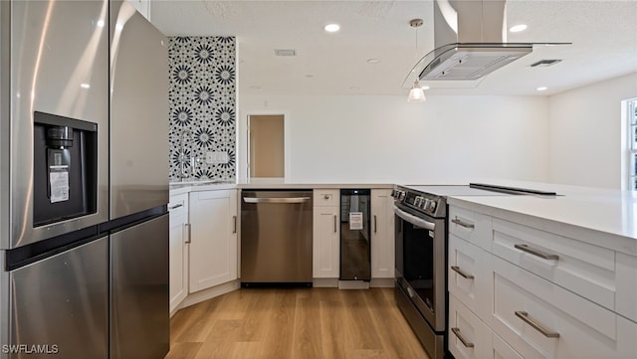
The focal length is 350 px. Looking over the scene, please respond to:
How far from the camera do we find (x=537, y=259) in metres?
1.10

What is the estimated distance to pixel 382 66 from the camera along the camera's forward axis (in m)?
4.73

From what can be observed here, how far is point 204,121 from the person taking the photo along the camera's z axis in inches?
133

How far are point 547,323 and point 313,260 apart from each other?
205cm

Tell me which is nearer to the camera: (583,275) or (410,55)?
(583,275)

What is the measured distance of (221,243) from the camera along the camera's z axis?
2.76 metres

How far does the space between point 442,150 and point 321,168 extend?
2.42 metres

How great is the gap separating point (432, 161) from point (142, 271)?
6288 millimetres

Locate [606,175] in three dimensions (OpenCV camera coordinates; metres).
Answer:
(4.63, -0.06, 5.61)

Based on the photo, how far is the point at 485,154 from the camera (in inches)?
274

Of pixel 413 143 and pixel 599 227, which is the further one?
pixel 413 143

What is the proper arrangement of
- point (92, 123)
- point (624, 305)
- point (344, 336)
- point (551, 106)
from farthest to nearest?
point (551, 106) > point (344, 336) > point (92, 123) > point (624, 305)

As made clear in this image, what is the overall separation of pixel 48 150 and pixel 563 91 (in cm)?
784

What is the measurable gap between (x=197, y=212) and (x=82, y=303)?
1.52 metres

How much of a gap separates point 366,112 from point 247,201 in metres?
4.49

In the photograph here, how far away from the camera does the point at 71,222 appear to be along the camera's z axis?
97cm

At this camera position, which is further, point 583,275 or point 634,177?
point 634,177

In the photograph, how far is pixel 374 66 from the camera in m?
4.74

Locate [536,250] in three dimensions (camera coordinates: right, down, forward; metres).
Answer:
(0.69, 0.22, 1.10)

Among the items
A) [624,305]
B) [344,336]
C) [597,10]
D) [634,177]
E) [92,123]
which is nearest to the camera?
[624,305]

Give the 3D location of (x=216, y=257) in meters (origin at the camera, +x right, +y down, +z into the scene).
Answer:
(-0.80, 0.61, 2.73)

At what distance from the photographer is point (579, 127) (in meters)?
6.16

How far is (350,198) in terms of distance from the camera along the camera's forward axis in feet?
9.66
